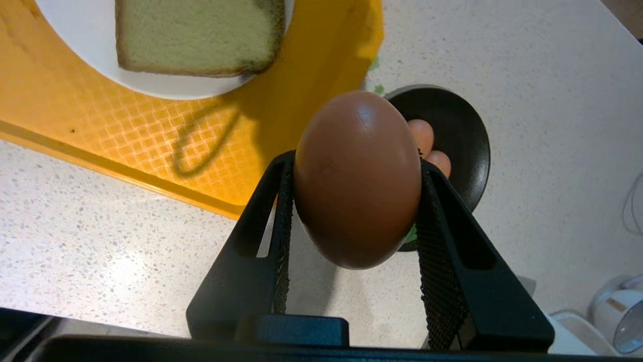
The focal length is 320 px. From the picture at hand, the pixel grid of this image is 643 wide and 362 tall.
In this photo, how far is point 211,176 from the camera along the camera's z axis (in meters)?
0.336

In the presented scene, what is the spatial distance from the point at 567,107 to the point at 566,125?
0.027m

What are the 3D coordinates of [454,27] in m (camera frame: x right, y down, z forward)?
(0.150, -0.177, 0.370)

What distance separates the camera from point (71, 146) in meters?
0.291

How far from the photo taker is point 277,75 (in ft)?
1.073

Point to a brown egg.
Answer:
(357, 181)

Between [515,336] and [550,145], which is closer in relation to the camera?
[515,336]

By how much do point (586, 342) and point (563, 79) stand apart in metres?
0.469

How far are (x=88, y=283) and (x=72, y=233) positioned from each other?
2.22 inches

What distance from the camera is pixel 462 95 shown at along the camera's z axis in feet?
1.301

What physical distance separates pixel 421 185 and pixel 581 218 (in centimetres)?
58.2

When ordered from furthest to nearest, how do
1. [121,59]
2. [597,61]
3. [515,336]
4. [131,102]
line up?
[597,61], [131,102], [121,59], [515,336]

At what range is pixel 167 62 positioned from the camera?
27.4cm

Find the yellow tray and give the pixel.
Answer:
[150, 136]

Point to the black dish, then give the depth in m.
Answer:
(464,130), 0.397 m

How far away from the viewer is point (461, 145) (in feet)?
1.326

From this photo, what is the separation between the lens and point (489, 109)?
0.415 metres

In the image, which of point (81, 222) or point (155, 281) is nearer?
point (81, 222)

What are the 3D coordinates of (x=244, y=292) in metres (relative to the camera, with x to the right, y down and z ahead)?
(-0.019, 0.026, 0.077)

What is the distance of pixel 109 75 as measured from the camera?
10.64 inches
